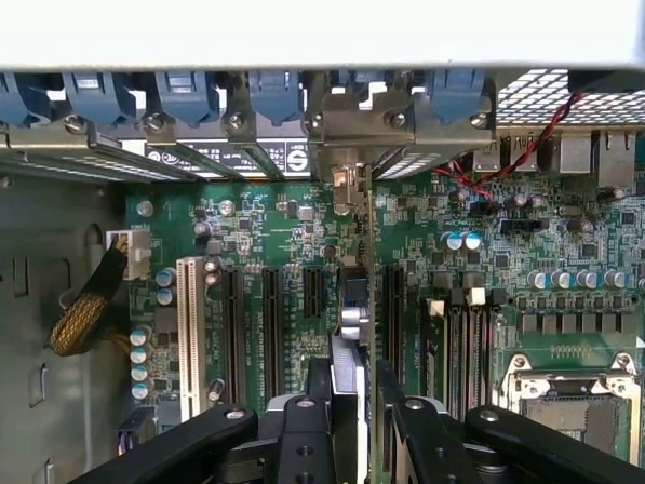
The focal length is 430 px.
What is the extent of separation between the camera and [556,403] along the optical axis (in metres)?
0.22

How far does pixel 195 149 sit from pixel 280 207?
96 mm

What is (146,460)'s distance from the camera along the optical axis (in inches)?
3.19

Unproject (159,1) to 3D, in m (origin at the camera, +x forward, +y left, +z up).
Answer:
(0.063, 0.024, 0.036)

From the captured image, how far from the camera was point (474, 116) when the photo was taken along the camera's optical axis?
0.351 ft

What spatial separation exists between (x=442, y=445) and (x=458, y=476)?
0.01 metres

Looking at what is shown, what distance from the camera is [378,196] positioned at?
0.22 meters

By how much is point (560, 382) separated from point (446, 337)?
6.7 cm

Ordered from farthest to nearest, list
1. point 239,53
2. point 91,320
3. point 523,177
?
1. point 523,177
2. point 91,320
3. point 239,53

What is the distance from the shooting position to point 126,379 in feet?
0.74

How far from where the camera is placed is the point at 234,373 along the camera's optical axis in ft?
0.72

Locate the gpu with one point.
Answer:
(370, 258)

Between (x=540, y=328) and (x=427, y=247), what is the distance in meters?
0.07

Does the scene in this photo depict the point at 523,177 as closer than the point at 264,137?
No

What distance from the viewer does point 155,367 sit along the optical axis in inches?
8.61

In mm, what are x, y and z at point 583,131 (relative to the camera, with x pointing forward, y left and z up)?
(186, -115, 49)

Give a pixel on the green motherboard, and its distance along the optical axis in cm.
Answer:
(276, 237), 21.8 cm

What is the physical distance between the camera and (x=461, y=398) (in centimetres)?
22.2

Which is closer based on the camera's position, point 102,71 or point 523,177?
point 102,71
